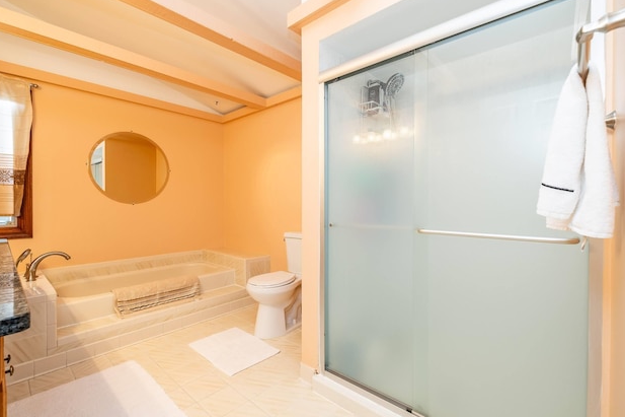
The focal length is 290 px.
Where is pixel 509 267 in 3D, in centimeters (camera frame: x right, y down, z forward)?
(83, 25, 123)

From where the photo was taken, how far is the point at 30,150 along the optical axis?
267 cm

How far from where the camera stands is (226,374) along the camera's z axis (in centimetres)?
195

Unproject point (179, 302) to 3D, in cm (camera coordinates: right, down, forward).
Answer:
(-128, 91, 277)

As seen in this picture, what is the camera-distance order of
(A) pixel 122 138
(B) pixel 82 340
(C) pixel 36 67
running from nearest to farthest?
(B) pixel 82 340 < (C) pixel 36 67 < (A) pixel 122 138

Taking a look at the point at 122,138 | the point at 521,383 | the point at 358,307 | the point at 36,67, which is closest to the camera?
the point at 521,383

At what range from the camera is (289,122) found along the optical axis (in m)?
3.25

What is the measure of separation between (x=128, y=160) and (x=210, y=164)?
97cm

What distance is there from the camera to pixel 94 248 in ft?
9.95

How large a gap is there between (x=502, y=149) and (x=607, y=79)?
1.20ft

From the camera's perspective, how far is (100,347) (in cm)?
223

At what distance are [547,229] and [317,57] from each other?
4.87 feet

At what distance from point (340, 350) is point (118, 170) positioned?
10.00 feet

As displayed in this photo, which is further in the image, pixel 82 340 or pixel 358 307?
pixel 82 340

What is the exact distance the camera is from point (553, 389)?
1144 mm

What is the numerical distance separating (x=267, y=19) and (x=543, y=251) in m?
2.44

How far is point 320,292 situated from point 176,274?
2394 mm

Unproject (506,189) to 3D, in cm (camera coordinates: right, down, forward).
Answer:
(82, -8, 124)

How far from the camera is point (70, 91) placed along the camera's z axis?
286cm

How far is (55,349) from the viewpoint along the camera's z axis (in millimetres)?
2053

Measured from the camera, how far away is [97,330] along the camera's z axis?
7.36ft

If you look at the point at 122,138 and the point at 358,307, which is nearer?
the point at 358,307

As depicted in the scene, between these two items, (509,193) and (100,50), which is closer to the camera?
(509,193)
